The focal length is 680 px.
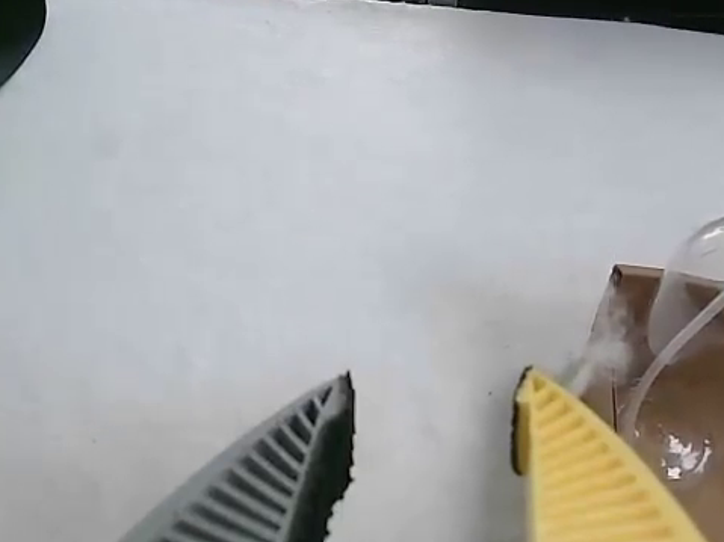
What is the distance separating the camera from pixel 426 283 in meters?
0.303

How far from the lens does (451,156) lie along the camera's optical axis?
361mm

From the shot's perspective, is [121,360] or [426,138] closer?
[121,360]

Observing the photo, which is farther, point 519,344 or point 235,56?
point 235,56

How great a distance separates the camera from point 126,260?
316 millimetres

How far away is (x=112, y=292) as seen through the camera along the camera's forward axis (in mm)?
305

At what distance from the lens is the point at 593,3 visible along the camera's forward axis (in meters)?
0.577

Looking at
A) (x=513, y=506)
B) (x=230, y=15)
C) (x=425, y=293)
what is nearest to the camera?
(x=513, y=506)

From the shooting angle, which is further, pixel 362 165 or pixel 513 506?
pixel 362 165

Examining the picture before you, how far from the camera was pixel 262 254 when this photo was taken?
31.8 cm

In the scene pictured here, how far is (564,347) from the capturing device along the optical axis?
27.8 centimetres

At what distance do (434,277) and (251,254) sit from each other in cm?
8.5

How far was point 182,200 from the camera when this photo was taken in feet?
1.124

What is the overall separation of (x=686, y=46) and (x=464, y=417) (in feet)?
1.032

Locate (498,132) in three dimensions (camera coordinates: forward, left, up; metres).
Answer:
(0.374, -0.076, 0.077)

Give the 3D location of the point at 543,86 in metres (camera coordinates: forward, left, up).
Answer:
(0.402, -0.109, 0.111)

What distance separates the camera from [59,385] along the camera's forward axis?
0.899 ft

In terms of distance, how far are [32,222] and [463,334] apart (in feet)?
0.688

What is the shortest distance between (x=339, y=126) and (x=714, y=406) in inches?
9.73

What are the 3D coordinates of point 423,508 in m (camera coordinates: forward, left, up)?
(0.236, -0.021, -0.082)

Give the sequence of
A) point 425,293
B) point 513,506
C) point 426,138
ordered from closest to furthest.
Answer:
1. point 513,506
2. point 425,293
3. point 426,138

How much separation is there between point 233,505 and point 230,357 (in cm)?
18.8

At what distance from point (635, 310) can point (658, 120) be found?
201 millimetres
